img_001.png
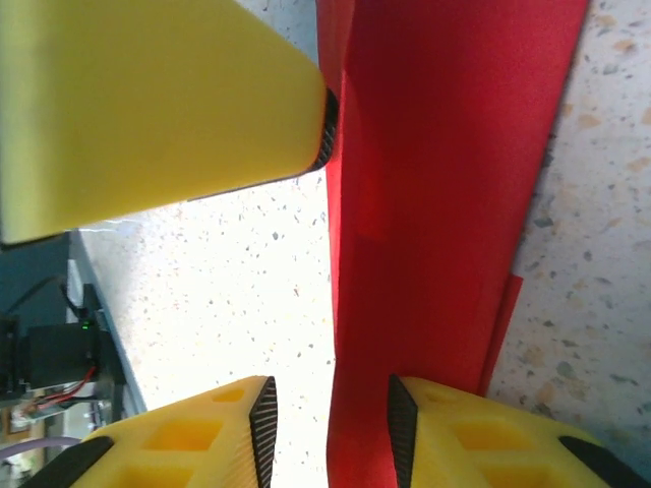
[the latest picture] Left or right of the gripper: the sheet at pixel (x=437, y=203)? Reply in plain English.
That's right.

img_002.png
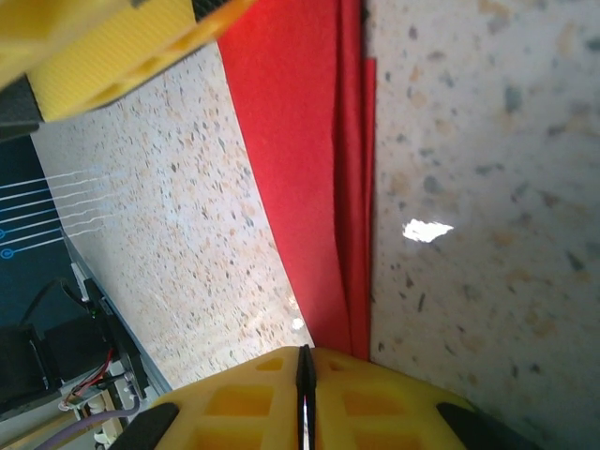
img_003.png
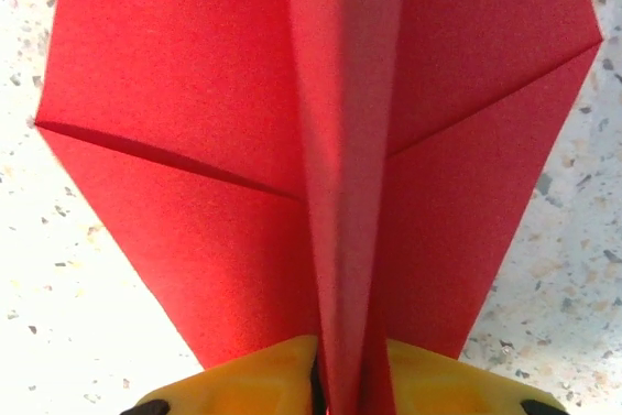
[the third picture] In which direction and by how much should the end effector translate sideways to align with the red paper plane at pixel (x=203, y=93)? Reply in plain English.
Should be 0.025 m to the left.

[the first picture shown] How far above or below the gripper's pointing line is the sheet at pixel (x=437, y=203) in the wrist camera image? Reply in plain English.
About 0.042 m up.

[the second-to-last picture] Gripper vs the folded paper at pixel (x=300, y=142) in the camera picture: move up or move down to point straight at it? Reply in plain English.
Go up to aim at the folded paper at pixel (x=300, y=142).

